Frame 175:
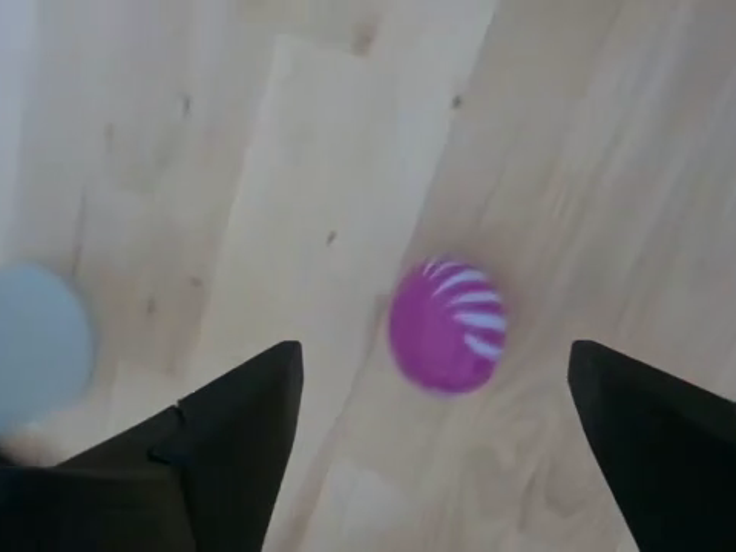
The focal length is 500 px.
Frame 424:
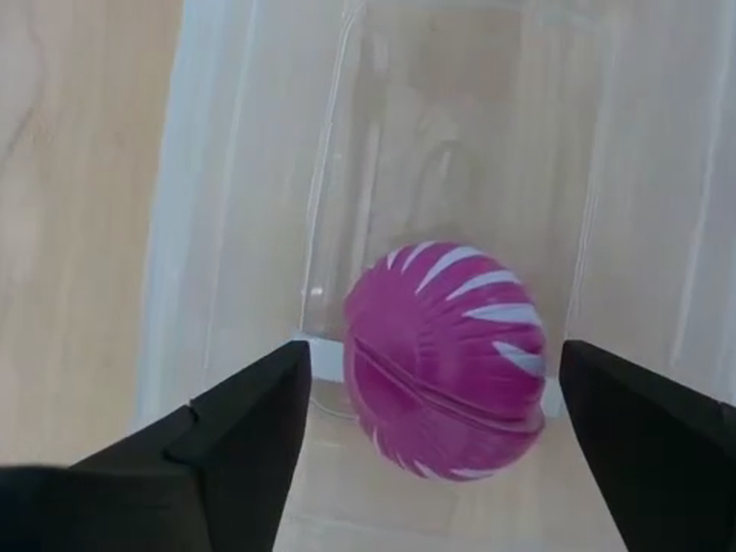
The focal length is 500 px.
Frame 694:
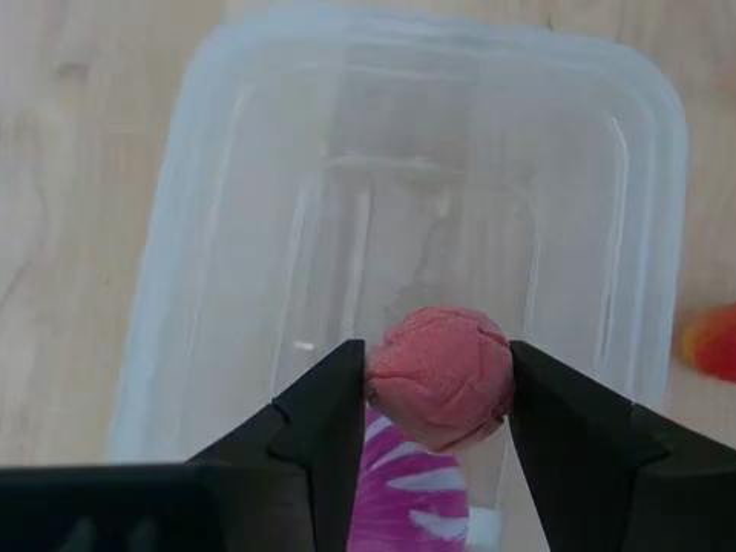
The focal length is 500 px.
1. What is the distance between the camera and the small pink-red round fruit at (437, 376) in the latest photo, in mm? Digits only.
89
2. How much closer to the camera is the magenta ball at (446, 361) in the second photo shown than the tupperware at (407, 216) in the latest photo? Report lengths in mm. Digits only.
65
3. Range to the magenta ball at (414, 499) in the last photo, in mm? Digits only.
115
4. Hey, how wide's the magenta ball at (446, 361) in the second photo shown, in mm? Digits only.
46
